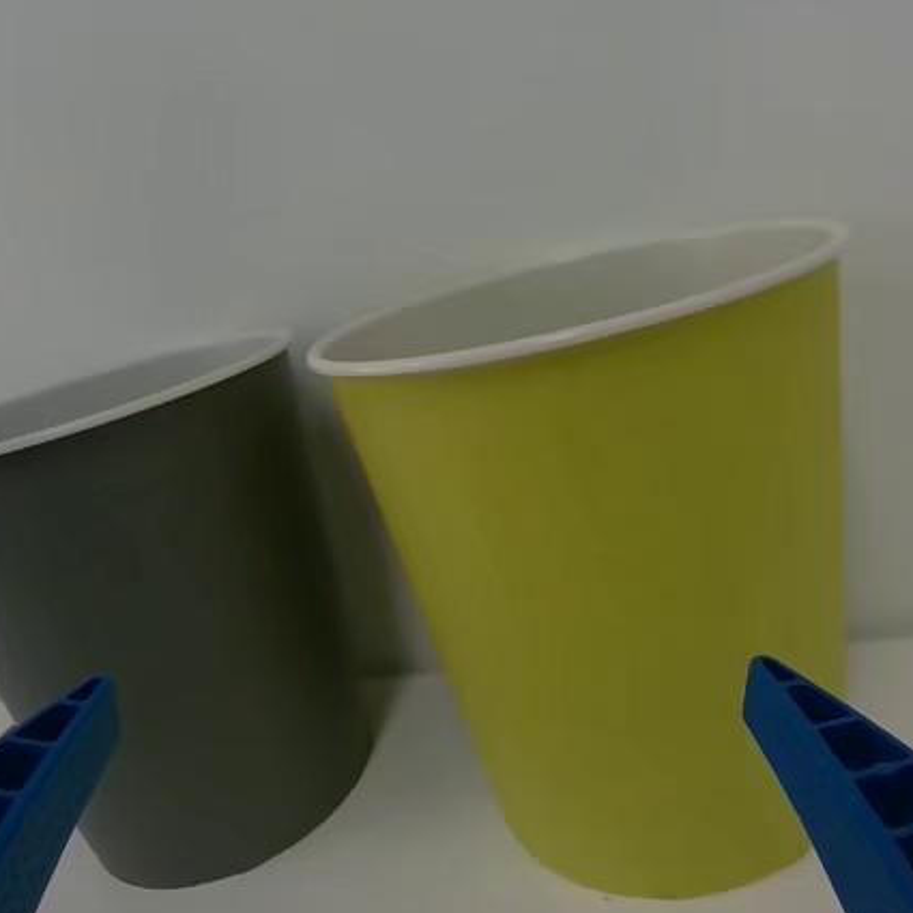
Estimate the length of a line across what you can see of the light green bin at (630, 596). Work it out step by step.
Actual size ≈ 28.2 cm
Opposite edges: (568, 259), (664, 896)
Apparent size = √((664 − 568)² + (896 − 259)²) = 644 px
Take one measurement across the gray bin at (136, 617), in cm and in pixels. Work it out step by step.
Actual size ≈ 27.5 cm
Opposite edges: (86, 376), (201, 883)
Apparent size = √((201 − 86)² + (883 − 376)²) = 520 px
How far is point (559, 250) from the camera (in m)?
0.421
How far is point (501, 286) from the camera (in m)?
0.411
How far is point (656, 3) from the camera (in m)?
0.372
